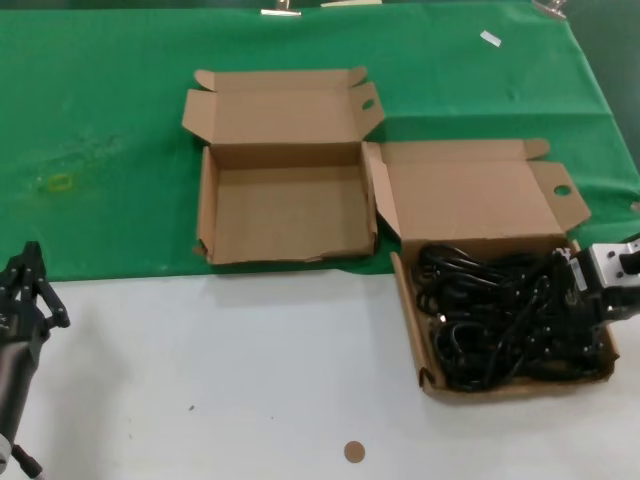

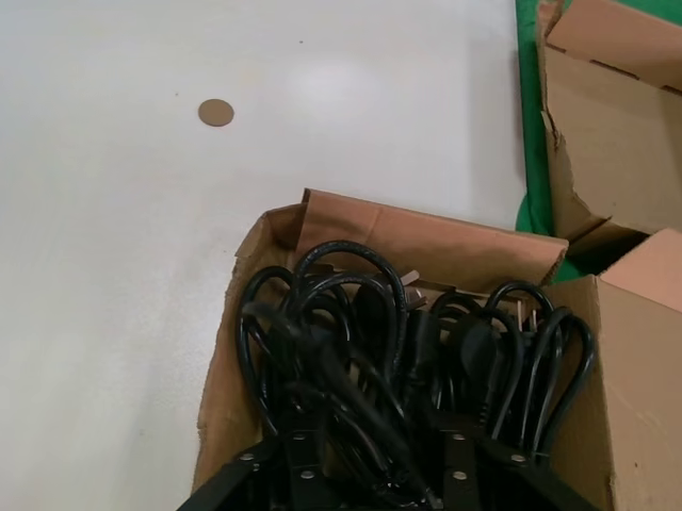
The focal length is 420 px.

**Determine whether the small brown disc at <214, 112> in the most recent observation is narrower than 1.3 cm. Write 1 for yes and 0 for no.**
0

